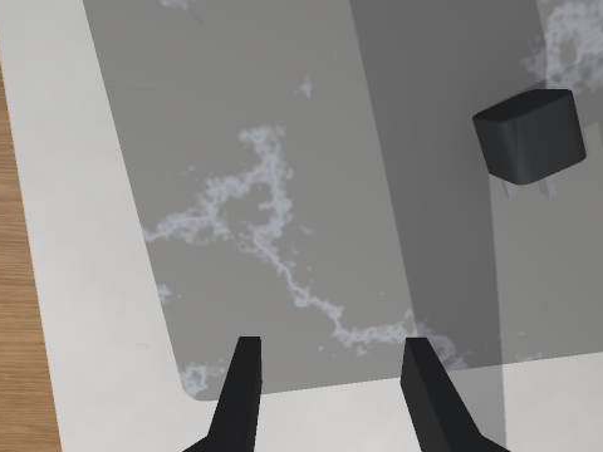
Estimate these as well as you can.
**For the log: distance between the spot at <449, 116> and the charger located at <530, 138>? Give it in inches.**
roughly 1.9 inches

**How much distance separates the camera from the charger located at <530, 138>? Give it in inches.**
roughly 7.6 inches

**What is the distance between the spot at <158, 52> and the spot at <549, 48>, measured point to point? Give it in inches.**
roughly 8.2 inches

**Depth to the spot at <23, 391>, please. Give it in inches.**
roughly 43.6 inches

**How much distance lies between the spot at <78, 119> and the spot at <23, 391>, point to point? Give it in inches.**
roughly 47.1 inches

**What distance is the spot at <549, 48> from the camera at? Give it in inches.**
roughly 8.6 inches

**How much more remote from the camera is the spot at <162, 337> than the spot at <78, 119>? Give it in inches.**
roughly 1.8 inches

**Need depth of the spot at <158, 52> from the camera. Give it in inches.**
roughly 8.4 inches

